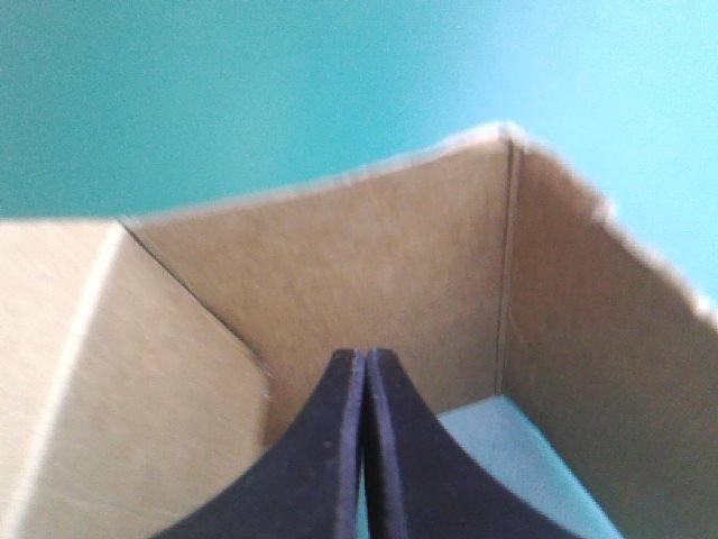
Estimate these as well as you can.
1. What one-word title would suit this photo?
Cardboard
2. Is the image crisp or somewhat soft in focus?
The image is somewhat soft and slightly blurry.
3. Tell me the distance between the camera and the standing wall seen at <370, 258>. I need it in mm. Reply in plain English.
Roughly 175 mm.
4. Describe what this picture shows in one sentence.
A dark two-fingered gripper points into an open brown cardboard enclosure, with a plain blue-green surface behind it and a patch of light blue visible inside.
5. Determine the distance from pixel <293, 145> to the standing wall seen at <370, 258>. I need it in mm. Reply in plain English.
Roughly 207 mm.
